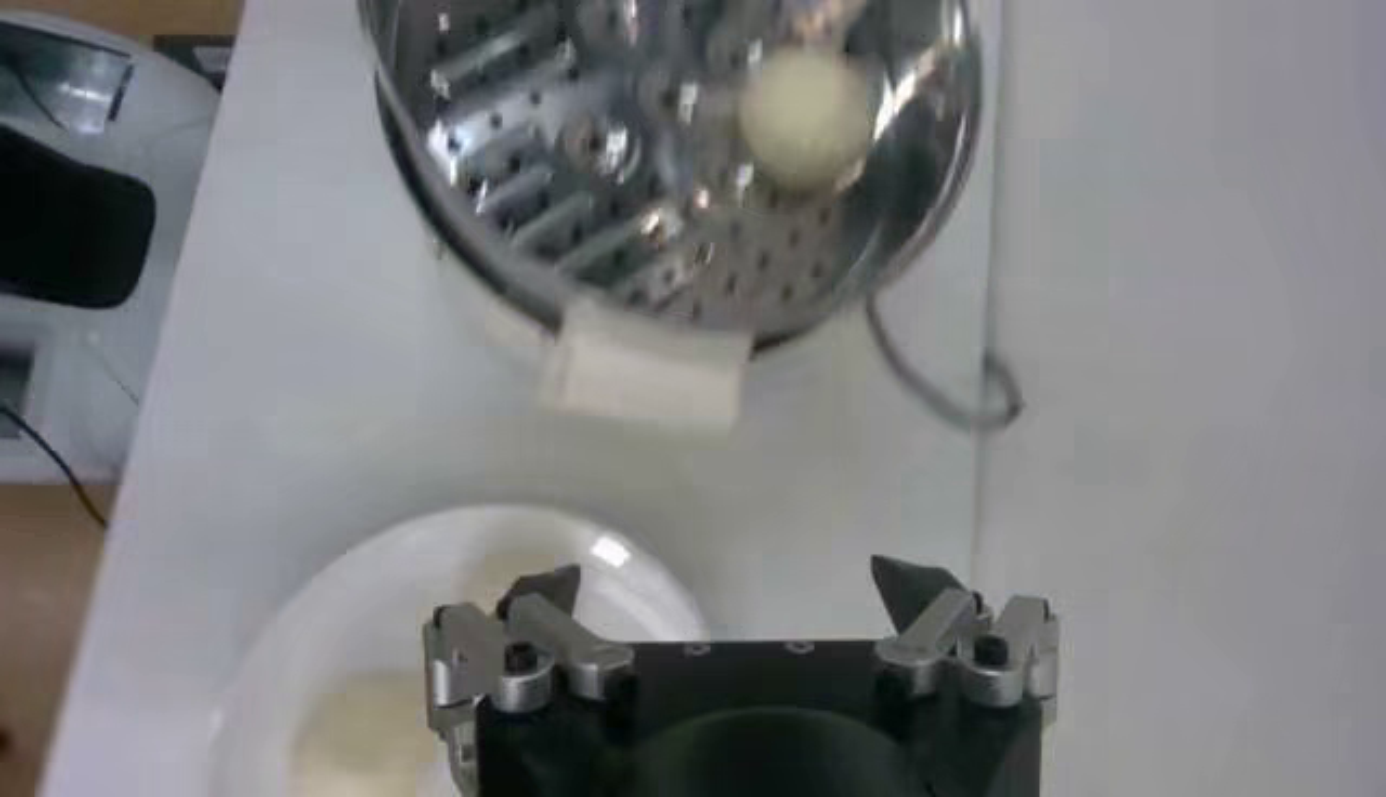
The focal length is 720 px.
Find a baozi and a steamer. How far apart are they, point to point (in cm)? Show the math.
Baozi: at (804, 105), depth ≈ 36.3 cm
Steamer: at (520, 128), depth ≈ 36.1 cm
Offset in the image plane ≈ 14.5 cm
Depth offset = 36.3 − 36.1 = 0.2 cm
Distance = √(offset in the image plane² + depth offset²) = √(14.5² + 0.2²) = 14.5 cm
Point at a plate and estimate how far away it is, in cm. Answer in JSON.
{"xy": [414, 575], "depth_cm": 44.4}
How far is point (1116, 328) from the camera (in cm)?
48.8
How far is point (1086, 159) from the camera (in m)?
0.55
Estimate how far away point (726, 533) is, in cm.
51.8
